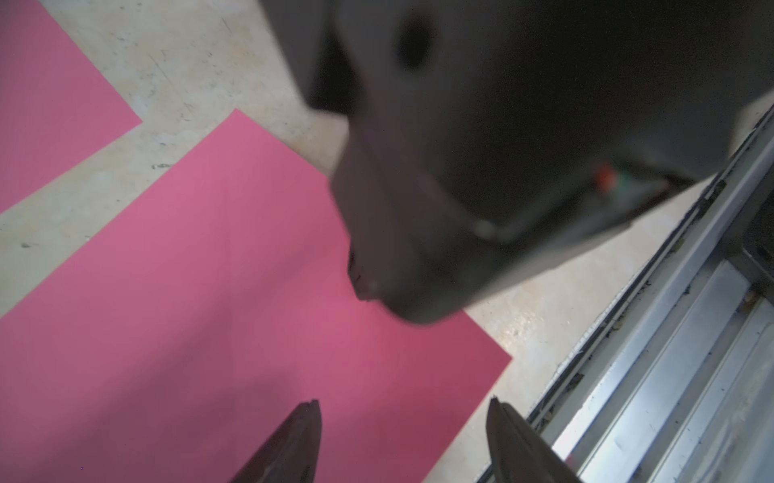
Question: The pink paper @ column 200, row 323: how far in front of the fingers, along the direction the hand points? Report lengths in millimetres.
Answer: about 37 millimetres

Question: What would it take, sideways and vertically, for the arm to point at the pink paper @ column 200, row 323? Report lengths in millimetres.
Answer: 91 millimetres left / 2 millimetres up

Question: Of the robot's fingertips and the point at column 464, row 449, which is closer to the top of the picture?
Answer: the robot's fingertips

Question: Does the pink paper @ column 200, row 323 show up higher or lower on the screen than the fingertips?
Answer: higher

